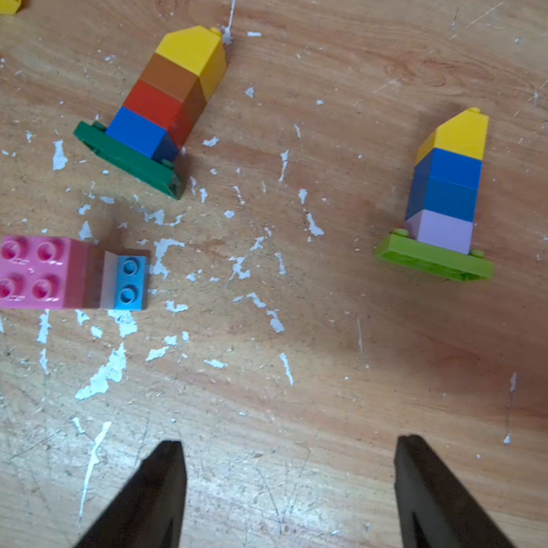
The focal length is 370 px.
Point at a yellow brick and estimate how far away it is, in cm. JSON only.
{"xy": [193, 48], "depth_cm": 23.5}
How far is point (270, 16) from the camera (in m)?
0.276
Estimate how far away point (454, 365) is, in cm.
24.3
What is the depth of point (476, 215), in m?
0.260
